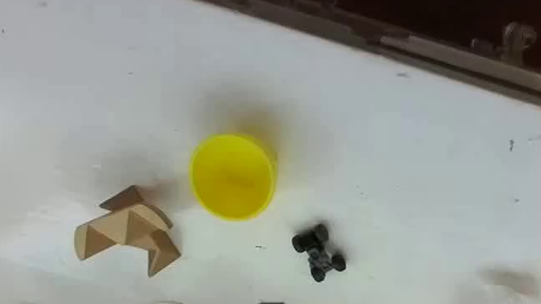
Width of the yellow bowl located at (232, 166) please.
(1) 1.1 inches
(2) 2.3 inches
(2) 2.3 inches

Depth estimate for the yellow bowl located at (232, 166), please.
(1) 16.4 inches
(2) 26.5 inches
(1) 16.4 inches

